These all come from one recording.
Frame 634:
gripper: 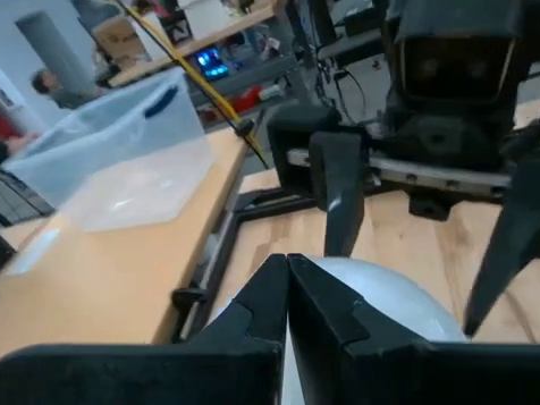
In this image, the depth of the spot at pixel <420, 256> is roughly 52.6cm.
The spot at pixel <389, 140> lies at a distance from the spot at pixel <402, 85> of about 3.0cm.
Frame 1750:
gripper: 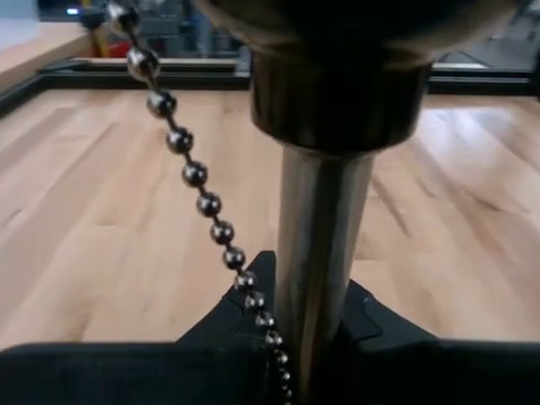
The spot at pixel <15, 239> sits 25.3cm from the camera.
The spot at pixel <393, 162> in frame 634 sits 21.4cm from the camera.
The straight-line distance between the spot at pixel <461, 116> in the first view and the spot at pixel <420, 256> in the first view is 37.1cm.
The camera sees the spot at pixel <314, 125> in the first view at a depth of 21.6cm.
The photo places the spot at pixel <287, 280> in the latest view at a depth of 6.3cm.
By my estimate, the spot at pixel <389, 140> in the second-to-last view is 21.2cm from the camera.
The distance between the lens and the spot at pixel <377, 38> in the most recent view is 4.2cm.
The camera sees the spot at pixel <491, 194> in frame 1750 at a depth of 32.0cm.
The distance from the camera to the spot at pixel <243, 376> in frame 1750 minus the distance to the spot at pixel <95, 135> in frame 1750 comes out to -35.7cm.
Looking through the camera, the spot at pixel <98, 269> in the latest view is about 23.6cm away.
